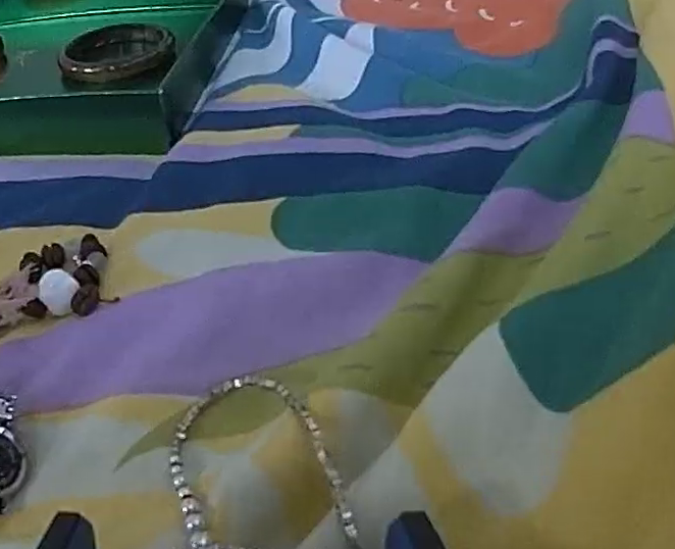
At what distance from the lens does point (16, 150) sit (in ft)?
0.93

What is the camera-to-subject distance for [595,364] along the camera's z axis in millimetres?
131

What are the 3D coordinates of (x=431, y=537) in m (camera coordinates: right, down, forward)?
(0.017, 0.045, 0.101)

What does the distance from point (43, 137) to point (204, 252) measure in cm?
13.0

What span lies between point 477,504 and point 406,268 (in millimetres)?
94

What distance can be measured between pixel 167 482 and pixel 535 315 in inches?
4.01

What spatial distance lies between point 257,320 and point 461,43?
0.22 meters

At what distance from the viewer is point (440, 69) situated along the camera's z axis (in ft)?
1.01

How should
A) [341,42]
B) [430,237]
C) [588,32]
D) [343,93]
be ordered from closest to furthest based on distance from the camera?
[430,237]
[588,32]
[343,93]
[341,42]

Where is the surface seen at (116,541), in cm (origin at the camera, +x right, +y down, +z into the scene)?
(-5.3, 6.5, 13.6)

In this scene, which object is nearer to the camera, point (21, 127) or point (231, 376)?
point (231, 376)

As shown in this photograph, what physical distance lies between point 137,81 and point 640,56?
0.887ft

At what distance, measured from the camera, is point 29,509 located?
14.4 centimetres

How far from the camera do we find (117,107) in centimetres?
26.9

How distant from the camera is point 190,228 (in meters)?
0.23

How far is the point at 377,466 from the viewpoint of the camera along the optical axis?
139mm

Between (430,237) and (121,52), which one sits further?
(121,52)

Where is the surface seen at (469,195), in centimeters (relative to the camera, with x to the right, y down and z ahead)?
(5.0, -3.0, 23.1)

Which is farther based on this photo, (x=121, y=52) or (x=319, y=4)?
(x=319, y=4)

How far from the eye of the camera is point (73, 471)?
0.500 ft

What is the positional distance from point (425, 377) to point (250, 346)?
0.06m

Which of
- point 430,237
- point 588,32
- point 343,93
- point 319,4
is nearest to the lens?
point 430,237

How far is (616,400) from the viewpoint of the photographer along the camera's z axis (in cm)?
11.9
